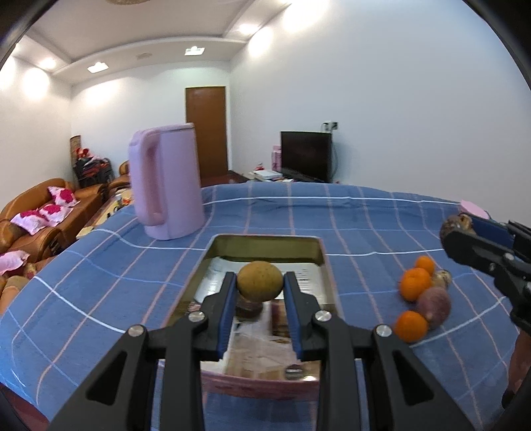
1. Taking depth into account, what's the distance between the dark television at pixel (x=307, y=152) and the tall lilac kettle at pixel (x=163, y=154)? (Unit: cm) No need to be exact.
169 cm
2. Does the small yellow-green fruit at pixel (x=261, y=283) stretch wider than 1.5 cm?
yes
